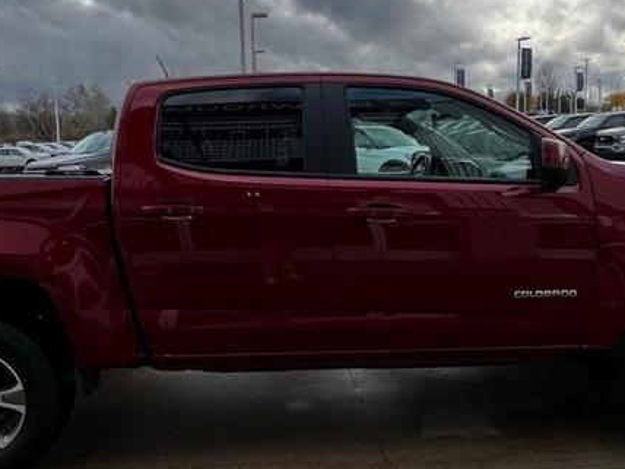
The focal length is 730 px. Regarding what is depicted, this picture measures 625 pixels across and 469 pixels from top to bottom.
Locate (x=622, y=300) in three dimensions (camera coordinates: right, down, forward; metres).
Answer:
(1.49, 0.31, 3.66)

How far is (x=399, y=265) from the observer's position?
138 inches

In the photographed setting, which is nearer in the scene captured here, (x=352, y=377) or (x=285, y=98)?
(x=285, y=98)

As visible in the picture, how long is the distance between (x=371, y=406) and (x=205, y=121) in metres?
2.07

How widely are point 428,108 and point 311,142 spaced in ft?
2.09

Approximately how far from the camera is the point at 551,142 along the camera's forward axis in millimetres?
3486

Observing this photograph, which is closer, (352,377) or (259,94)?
(259,94)

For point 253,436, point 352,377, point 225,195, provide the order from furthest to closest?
point 352,377 > point 253,436 > point 225,195

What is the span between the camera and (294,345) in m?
3.57

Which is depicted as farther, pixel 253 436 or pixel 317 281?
pixel 253 436

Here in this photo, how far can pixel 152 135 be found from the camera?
11.5ft

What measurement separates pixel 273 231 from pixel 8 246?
123 cm

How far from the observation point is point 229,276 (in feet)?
11.3

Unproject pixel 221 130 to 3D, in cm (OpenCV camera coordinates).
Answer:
(-45, -51, 353)

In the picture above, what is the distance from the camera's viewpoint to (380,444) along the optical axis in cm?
398

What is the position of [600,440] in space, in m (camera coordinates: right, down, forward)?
(1.51, 1.08, 4.04)

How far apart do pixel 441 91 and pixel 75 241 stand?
6.39ft

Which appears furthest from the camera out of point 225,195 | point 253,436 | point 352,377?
point 352,377

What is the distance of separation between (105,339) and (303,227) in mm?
1084

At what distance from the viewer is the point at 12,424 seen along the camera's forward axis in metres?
3.51

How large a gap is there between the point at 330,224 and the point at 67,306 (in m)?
1.30

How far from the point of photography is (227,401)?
468cm

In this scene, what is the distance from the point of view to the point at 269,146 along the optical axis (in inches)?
139
